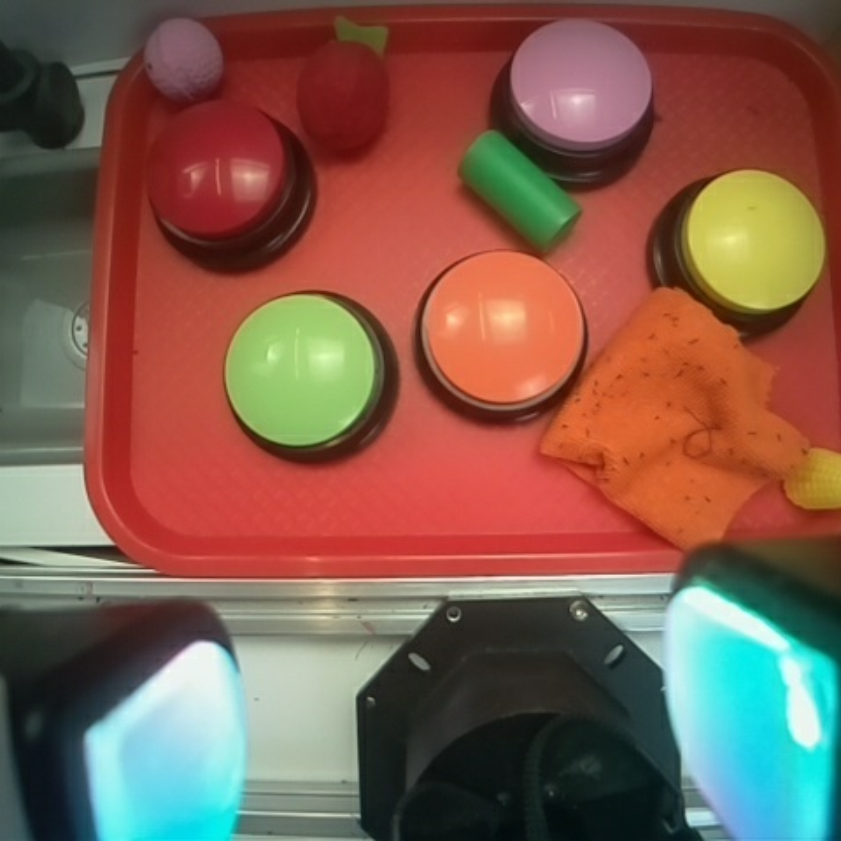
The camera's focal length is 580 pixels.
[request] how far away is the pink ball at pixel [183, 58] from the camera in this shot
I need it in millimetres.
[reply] 285 millimetres.
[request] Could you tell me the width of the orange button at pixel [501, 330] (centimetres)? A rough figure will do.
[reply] 8 centimetres.
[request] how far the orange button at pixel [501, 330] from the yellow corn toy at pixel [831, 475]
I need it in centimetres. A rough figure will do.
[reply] 18 centimetres.
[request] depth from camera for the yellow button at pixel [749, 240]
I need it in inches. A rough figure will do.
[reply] 11 inches.
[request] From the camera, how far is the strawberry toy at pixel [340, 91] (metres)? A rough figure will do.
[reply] 0.28 metres.
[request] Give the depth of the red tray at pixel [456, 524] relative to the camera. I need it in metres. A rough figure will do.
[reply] 0.30 metres.
